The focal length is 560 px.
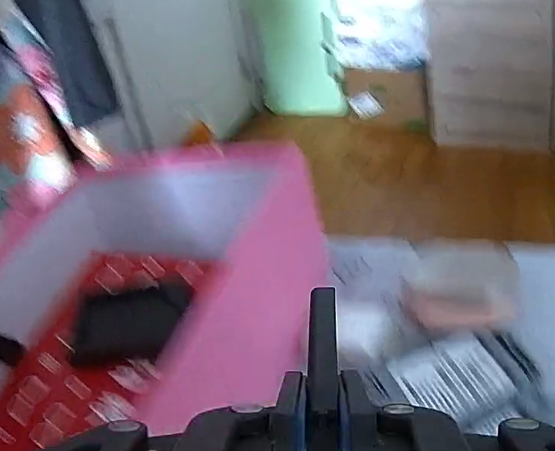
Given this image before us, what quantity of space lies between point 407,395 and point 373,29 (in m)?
1.92

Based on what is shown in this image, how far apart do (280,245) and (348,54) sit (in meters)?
1.93

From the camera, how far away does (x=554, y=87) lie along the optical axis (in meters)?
1.69

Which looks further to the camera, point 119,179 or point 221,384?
point 119,179

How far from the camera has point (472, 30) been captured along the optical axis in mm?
1727

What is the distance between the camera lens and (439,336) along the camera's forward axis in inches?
12.75

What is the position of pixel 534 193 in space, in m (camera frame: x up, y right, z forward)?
(0.111, 0.820, 1.671)

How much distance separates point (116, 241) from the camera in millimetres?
457

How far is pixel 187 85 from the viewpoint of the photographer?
2.09m

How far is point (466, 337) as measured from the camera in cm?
31.5

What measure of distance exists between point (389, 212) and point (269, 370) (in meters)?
1.50

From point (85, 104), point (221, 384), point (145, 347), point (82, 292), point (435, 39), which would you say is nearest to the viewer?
point (221, 384)

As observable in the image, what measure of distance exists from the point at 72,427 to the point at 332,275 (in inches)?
8.37

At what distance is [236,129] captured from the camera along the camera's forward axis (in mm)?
2451

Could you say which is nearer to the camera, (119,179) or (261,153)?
(261,153)

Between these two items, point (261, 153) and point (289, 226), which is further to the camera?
point (261, 153)

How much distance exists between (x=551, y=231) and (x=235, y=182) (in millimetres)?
1392

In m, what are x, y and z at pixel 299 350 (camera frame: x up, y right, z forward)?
(-0.076, 0.013, 0.339)

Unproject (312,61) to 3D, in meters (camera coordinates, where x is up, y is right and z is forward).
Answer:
(0.709, 0.145, 2.367)

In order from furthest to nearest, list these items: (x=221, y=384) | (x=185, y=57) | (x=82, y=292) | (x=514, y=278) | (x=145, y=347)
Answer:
(x=185, y=57) → (x=82, y=292) → (x=145, y=347) → (x=514, y=278) → (x=221, y=384)

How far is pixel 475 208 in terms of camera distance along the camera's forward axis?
1.67 meters

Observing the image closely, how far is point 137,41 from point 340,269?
1.62 meters

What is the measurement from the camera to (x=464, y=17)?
1.71 m
